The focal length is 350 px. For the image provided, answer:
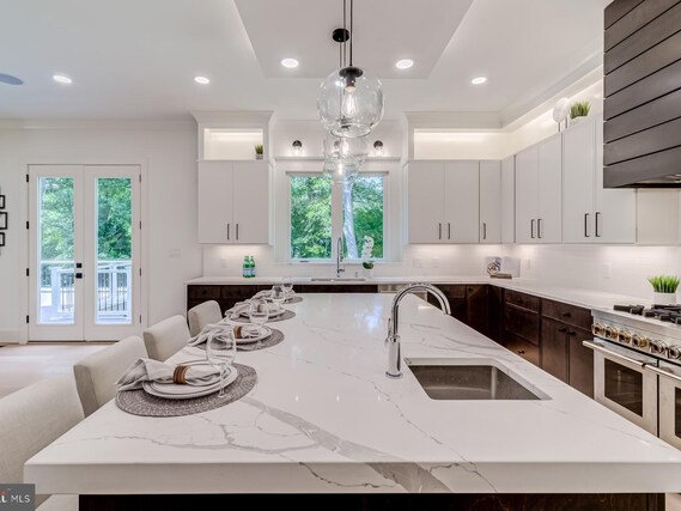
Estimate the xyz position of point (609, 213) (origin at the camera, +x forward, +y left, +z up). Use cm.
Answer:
(279, -214, 33)

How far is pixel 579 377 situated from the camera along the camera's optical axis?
8.64 ft

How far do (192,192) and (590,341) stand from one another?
185 inches

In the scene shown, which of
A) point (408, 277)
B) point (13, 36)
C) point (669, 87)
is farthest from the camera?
point (408, 277)

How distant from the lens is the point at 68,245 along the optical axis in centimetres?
469

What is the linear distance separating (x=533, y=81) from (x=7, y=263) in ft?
22.7

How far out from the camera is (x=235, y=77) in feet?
11.1

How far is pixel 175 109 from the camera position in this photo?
13.9 ft

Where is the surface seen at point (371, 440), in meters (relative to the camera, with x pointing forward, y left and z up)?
(0.73, -0.07, -0.39)

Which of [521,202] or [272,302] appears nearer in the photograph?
[272,302]

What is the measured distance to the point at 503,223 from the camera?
172 inches

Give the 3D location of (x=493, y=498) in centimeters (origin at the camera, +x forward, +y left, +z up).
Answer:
(74, -32, -51)

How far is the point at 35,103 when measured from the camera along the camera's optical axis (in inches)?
160

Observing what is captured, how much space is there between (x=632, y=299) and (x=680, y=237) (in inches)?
21.7

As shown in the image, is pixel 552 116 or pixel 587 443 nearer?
pixel 587 443

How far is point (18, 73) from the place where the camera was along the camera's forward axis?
3348mm

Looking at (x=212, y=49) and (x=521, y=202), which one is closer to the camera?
(x=212, y=49)

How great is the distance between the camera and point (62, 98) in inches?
155

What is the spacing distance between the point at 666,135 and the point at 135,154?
18.0ft

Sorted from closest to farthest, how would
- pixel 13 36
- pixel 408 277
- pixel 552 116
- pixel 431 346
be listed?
pixel 431 346
pixel 13 36
pixel 552 116
pixel 408 277

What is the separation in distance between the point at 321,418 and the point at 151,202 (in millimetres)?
4792

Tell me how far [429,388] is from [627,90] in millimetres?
2491

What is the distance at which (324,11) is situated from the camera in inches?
87.9
